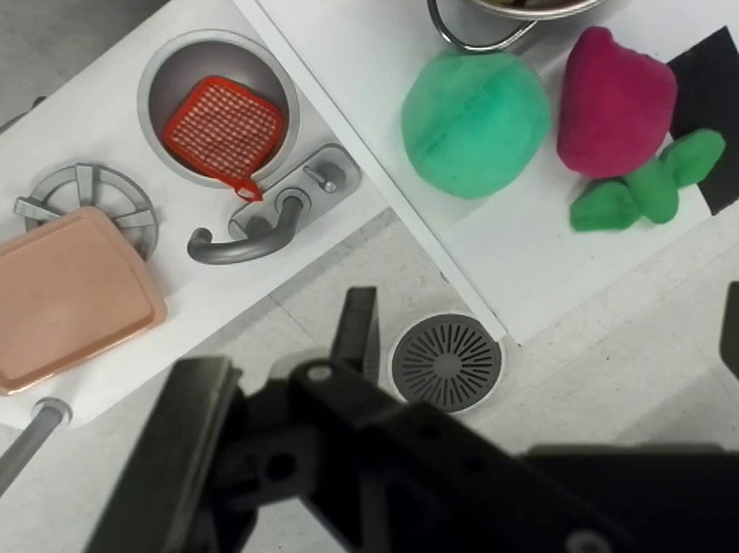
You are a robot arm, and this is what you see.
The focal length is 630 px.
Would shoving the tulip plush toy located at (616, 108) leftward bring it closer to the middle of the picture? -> yes
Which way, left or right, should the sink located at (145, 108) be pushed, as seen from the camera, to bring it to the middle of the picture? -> right
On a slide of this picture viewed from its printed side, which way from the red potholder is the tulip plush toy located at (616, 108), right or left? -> right
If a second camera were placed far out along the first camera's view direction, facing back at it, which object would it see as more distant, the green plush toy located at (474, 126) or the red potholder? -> the green plush toy
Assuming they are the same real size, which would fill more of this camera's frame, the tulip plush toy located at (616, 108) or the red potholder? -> the tulip plush toy
